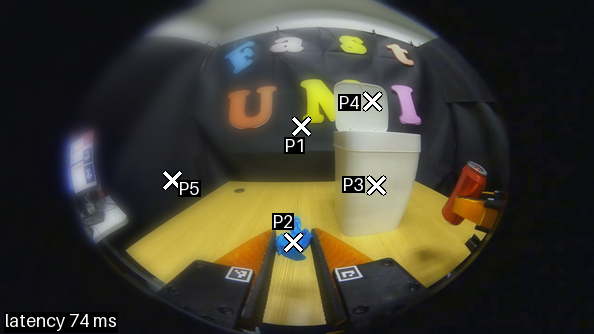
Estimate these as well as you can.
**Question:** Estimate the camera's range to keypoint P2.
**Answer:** 4.6 inches.

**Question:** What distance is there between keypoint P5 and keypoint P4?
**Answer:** 39.1 inches

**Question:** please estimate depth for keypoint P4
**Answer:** Its depth is about 14.5 inches.

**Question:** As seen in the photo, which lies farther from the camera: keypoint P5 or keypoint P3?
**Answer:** Keypoint P5 is deeper.

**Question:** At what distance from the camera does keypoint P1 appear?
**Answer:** 28.4 inches from the camera.

